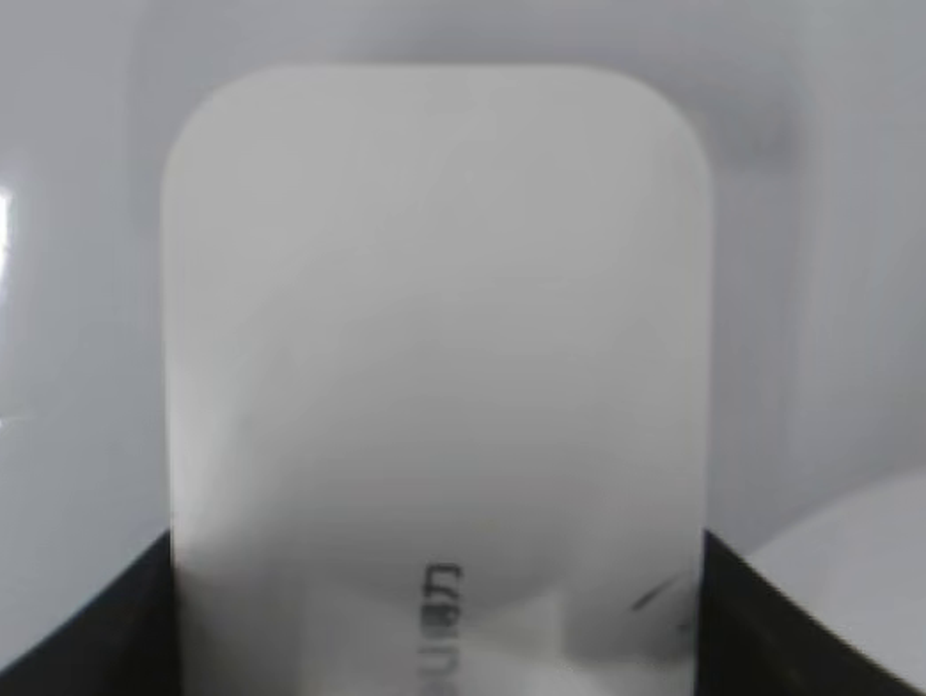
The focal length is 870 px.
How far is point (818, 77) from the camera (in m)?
0.115
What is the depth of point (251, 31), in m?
0.118
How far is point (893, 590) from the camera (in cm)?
12.6
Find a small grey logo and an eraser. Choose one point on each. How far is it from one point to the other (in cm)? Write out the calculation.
Small grey logo: pixel (444, 654), depth ≈ 10.0 cm
Eraser: pixel (439, 444), depth ≈ 9.7 cm
Offset in the image plane ≈ 2.4 cm
Depth offset = 10.0 − 9.7 = 0.3 cm
Distance = √(offset in the image plane² + depth offset²) = √(2.4² + 0.3²) = 2.4 cm
